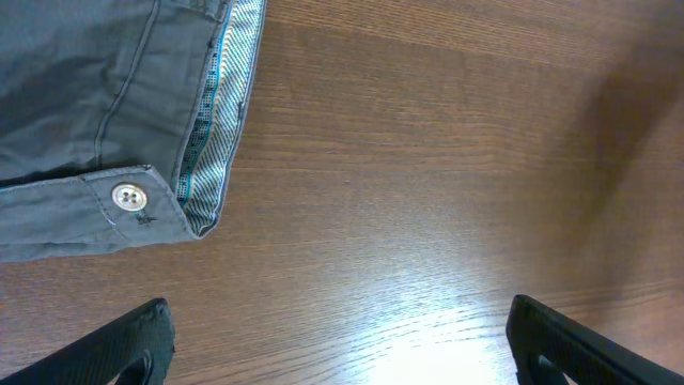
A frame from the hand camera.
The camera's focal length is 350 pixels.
Q1. Is the gripper to the left of the garment seen at (126,71) in the image? Yes or no?
A1. No.

Q2. What is the depth gap between the gripper fingertips and the small metal button seen at (129,196), along the approach direction only? (in centimeters) Use a full sentence.
A2. The approach-axis offset between the TCP and the small metal button seen at (129,196) is 7.6 cm.

Q3. The gripper needs to line up with the small metal button seen at (129,196); what side-to-side move does that take? (in centimeters) Use a full sentence.
A3. The off-center distance of the small metal button seen at (129,196) from the gripper centerline is 10.1 cm left.

